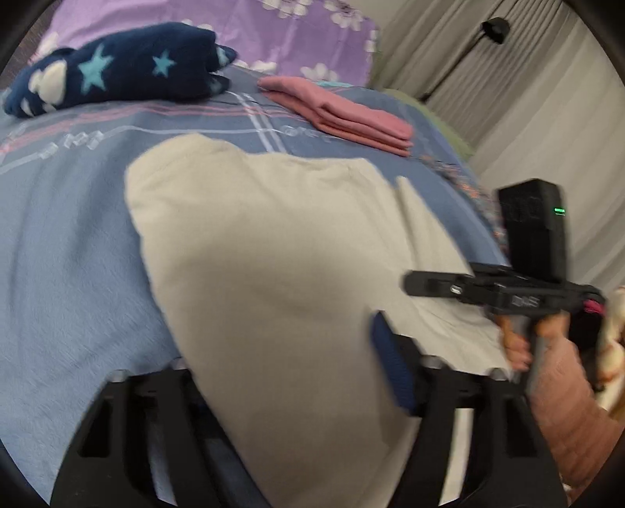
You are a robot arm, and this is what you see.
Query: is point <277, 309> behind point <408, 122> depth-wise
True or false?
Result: False.
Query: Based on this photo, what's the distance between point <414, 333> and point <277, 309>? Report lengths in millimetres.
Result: 81 millimetres.
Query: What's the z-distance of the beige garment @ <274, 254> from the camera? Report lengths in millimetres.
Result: 113 millimetres.
